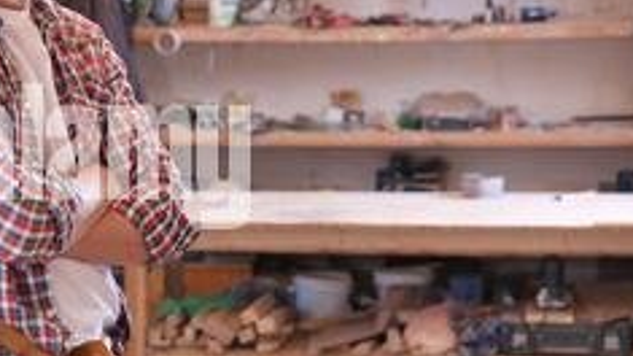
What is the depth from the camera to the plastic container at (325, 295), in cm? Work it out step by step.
Opposite edges: (290, 288), (353, 287)
Physical size across the view: about 19.1 cm
Size in pixels = sqrt((353 - 290)^2 + (288 - 287)^2) = 63 px
Focal length: about 1740 px
Depth = focal length * physical size / size in pixels = 1740 * 19.1 / 63 = 527.5 cm
